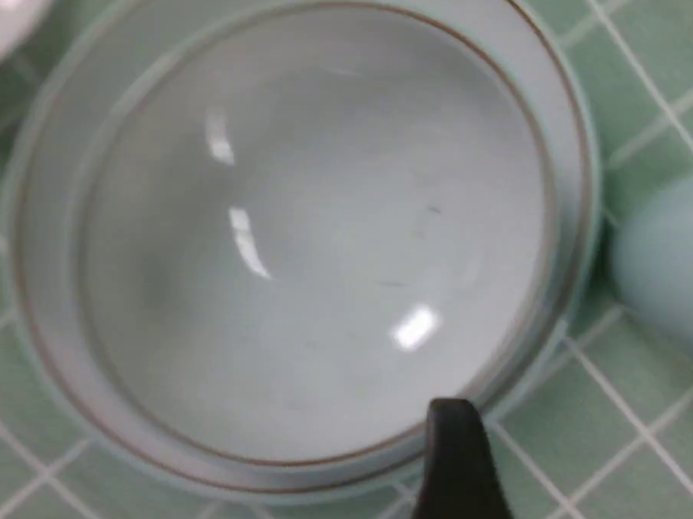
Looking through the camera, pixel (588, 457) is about 10.1 inches away.
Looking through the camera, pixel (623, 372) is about 10.0 inches away.
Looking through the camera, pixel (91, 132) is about 8.2 inches away.
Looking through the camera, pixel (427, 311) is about 9.1 inches away.
